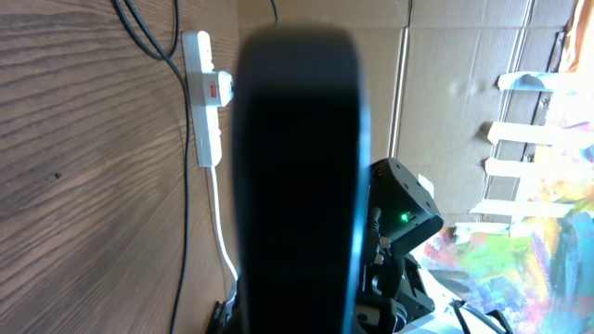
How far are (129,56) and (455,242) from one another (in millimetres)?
1108

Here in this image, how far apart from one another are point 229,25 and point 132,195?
0.52 metres

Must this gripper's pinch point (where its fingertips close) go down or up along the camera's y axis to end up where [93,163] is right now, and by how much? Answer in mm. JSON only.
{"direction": "up", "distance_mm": 37}

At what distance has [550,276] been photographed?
1100 millimetres

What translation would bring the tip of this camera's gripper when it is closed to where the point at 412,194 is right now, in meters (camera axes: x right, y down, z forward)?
(0.089, -0.013, 0.135)

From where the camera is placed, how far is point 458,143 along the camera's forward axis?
904 millimetres

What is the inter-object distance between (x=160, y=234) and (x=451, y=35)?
834 millimetres

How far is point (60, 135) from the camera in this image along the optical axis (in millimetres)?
212

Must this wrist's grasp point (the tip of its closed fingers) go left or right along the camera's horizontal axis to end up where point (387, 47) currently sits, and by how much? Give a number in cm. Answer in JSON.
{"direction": "right", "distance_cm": 24.2}

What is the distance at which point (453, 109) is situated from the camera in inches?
34.06

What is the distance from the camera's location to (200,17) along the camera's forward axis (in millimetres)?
491

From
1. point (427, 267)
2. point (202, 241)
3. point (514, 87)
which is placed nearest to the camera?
point (202, 241)

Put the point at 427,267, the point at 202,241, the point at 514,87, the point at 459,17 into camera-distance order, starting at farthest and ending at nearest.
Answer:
1. the point at 427,267
2. the point at 514,87
3. the point at 459,17
4. the point at 202,241

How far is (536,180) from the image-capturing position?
37.42 inches

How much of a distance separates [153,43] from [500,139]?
3.129 ft

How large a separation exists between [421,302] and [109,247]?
0.938 ft

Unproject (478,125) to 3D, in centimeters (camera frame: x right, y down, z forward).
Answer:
(53.2, -12.3, 88.1)

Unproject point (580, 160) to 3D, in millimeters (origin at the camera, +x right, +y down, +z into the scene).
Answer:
(872, -23, 921)

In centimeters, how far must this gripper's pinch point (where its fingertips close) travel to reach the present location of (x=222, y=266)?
57.7

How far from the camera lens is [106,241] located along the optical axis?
0.857 ft

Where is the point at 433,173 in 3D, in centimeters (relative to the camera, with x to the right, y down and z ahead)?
(42.8, 1.7, 94.4)

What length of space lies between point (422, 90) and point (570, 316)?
1.12m

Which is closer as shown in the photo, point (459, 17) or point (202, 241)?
point (202, 241)

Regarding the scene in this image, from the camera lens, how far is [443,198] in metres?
0.98

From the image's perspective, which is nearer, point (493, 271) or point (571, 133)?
point (571, 133)

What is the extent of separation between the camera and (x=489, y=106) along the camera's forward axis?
2.817ft
